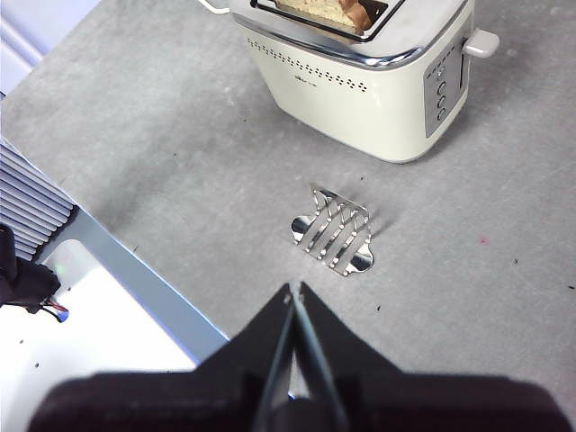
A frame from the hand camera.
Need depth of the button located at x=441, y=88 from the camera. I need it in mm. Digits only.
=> 408
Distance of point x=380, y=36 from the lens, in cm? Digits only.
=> 36.1
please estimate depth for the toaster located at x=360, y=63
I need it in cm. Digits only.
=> 36.2
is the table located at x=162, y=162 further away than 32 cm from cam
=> yes
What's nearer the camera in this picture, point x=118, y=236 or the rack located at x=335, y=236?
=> rack located at x=335, y=236
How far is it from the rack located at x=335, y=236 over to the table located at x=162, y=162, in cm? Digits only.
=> 30.7
